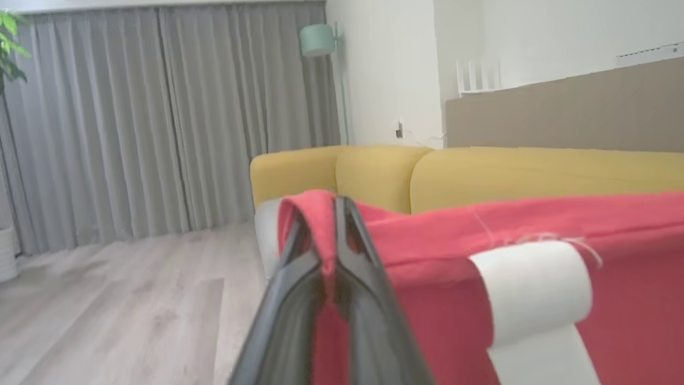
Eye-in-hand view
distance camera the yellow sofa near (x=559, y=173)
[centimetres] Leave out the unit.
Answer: 86
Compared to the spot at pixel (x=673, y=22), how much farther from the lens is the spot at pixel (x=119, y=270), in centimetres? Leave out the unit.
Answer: 142
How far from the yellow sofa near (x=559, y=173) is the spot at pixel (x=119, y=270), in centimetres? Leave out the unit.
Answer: 265
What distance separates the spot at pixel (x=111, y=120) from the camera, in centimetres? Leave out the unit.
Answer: 306
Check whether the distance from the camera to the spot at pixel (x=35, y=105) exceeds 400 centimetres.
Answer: no
